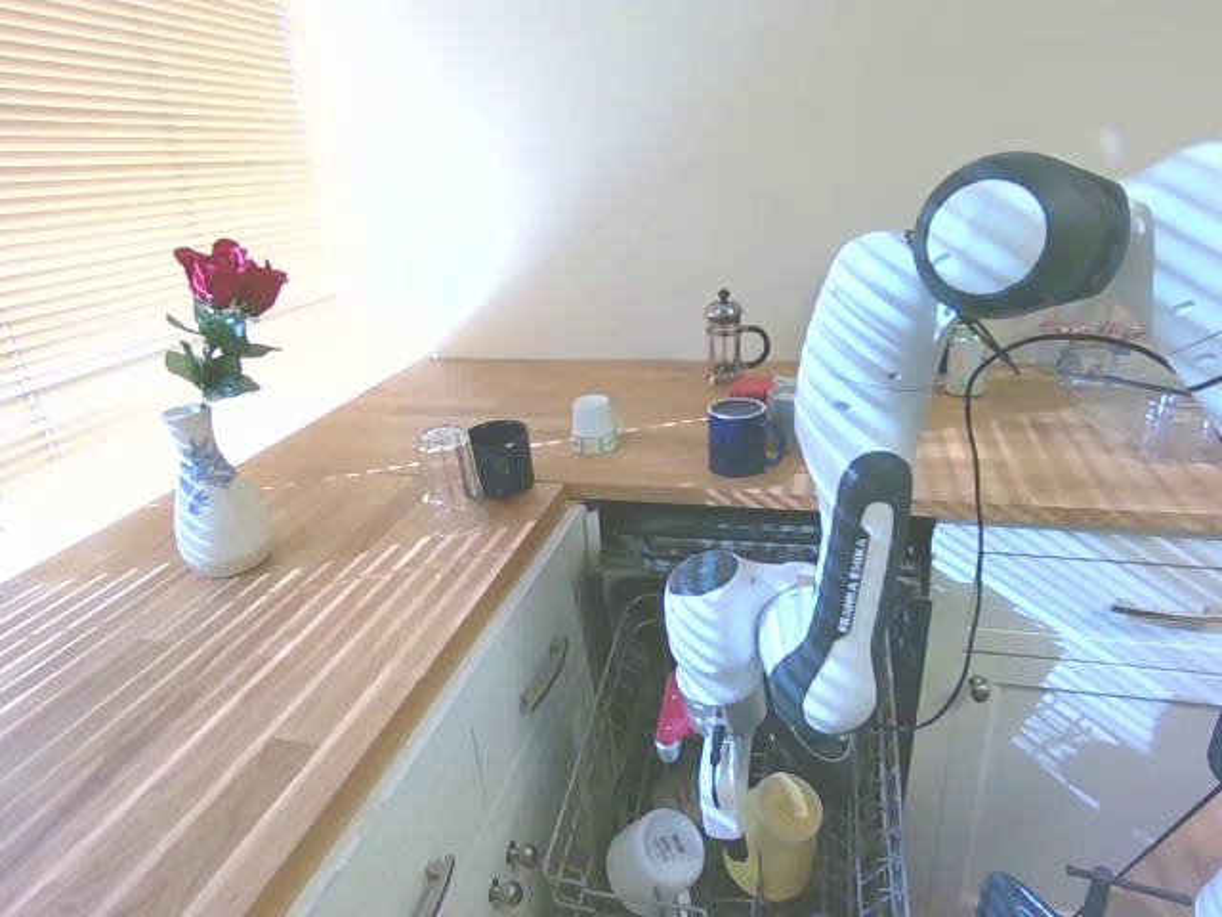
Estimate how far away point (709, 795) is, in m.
0.71
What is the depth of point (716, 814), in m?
0.72
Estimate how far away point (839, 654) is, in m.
0.60
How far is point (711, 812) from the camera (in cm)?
72.3
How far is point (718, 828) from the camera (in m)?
0.73
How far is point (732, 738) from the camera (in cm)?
75.4
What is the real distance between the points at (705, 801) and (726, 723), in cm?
7.4
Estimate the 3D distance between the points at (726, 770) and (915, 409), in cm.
38.6
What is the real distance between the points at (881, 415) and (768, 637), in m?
0.23
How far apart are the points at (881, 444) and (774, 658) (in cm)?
20.3
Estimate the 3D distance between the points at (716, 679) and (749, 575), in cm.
10.7
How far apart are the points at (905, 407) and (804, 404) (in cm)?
7.4
